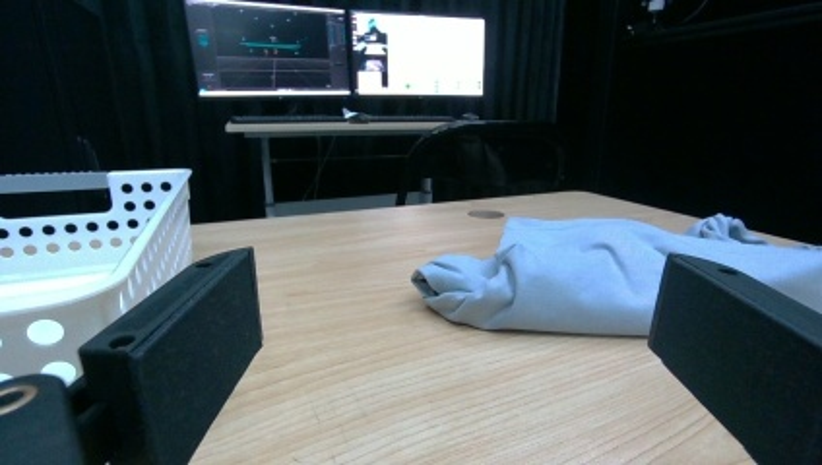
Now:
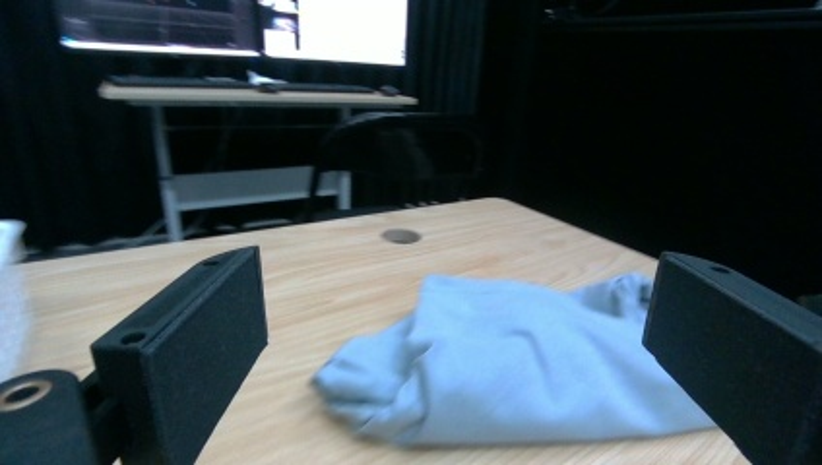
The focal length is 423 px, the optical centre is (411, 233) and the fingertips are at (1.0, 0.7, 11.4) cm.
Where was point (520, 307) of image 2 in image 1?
[598, 230]
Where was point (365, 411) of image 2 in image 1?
[459, 295]
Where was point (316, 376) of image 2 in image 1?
[417, 271]
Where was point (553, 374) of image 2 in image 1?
[632, 275]
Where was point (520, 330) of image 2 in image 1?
[599, 244]
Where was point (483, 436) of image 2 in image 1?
[569, 318]
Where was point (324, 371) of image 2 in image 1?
[424, 267]
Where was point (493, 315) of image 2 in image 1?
[572, 238]
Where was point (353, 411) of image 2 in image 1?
[449, 295]
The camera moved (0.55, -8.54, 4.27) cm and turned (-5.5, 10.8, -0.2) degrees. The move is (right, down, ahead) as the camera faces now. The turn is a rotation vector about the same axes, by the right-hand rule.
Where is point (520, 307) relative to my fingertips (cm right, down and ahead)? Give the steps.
Match in image 1: (598, 230)
Lens distortion: small
Without the rotation = (598, 230) rotated by (5.5, -10.8, 0.2) degrees = (510, 191)
Parallax in y = 191 - 307 = -116 px
Pixels from centre = 191 - 233 = -42 px
Depth = (focal length * move down - pixels from centre * move ahead) / parallax = (423 * (-8.54) - (-42) * 4.27) / (-116) = (-3612.42 - (-179.34)) / (-116) = -3433.08 / (-116) = 29.6 cm
Right of the camera = (x - centre x) * depth / focal length = (520 - 411) * 29.6 / 423 = 7.6 cm
Down from the camera = (y - centre y) * depth / focal length = (307 - 233) * 29.6 / 423 = 5.2 cm
Offset = (right, down, depth) - fingertips = (7.6, 5.2, 29.6) - (1.0, 0.7, 11.4) = (6.6, 4.5, 18.2) cm
Would closing now pinch that exact spot? no
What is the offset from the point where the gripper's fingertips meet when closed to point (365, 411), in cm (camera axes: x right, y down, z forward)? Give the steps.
Match in image 1: (459, 295)
Lens distortion: small
Without the rotation = (459, 295) rotated by (5.5, -10.8, 0.2) degrees = (379, 254)
Parallax in y = 254 - 411 = -157 px
Pixels from centre = 254 - 233 = 21 px
Depth = (focal length * move down - pixels from centre * move ahead) / parallax = (423 * (-8.54) - 21 * 4.27) / (-157) = (-3612.42 - 89.67) / (-157) = -3702.09 / (-157) = 23.6 cm
Right of the camera = (x - centre x) * depth / focal length = (365 - 411) * 23.6 / 423 = -2.6 cm
Down from the camera = (y - centre y) * depth / focal length = (411 - 233) * 23.6 / 423 = 9.9 cm
Offset = (right, down, depth) - fingertips = (-2.6, 9.9, 23.6) - (1.0, 0.7, 11.4) = (-3.6, 9.2, 12.2) cm
Would closing now pinch that exact spot? no
